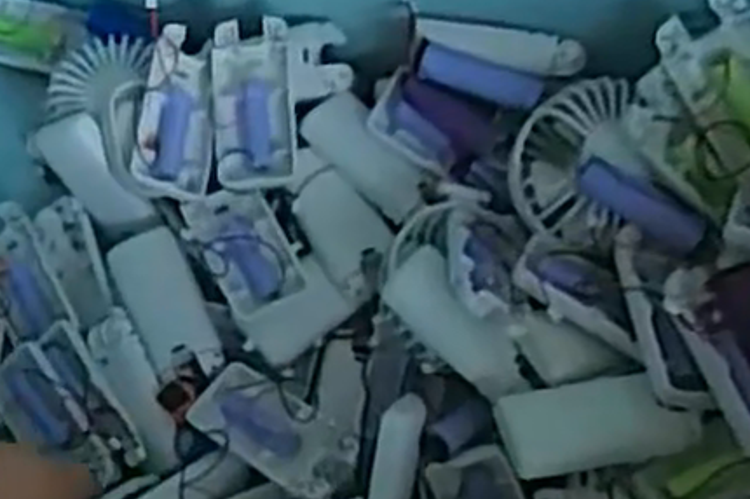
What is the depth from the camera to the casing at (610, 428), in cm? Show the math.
Edge pixels: (505, 449), (700, 417)
Real span across the view ≈ 9.4 cm
Span in pixels = √((700 − 505)² + (449 − 417)²) = 198 px
Focal length ≈ 1230 px
Depth = focal length × real span ÷ span in pixels = 1230 × 9.4 ÷ 198 = 58.4 cm
